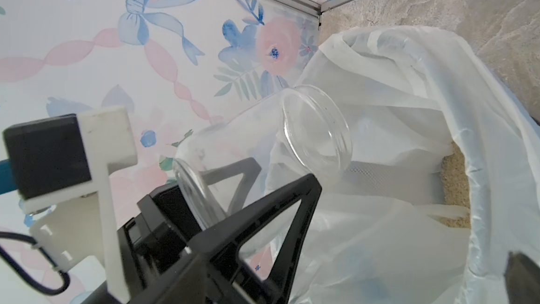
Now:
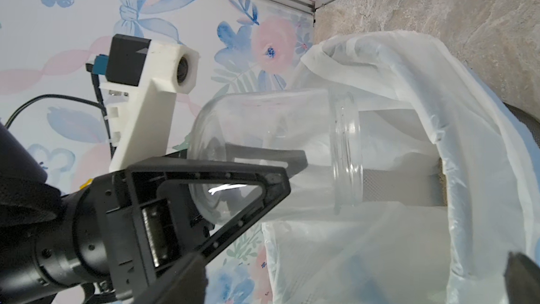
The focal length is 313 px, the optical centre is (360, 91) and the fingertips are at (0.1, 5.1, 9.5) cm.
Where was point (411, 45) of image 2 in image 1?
[436, 41]
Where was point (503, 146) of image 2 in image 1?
[524, 149]
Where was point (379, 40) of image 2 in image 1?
[405, 34]
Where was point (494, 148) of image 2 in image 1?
[515, 151]
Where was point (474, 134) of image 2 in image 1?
[496, 136]
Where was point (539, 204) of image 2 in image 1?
out of view
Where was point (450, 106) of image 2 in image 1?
[474, 106]
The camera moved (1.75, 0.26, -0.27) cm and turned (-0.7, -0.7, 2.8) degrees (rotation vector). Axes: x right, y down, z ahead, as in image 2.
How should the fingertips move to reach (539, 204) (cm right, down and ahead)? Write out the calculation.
In image 1: out of view, so can't triangulate
Depth by eye ≈ 18.5 cm
Right of the camera ≈ 10.6 cm
Down from the camera ≈ 6.2 cm
From the fingertips = (right, down, depth) - fingertips = (10.6, 6.2, 18.5) - (0.1, 5.1, 9.5) = (10.5, 1.1, 9.0) cm
Is that point where the fingertips would close? no
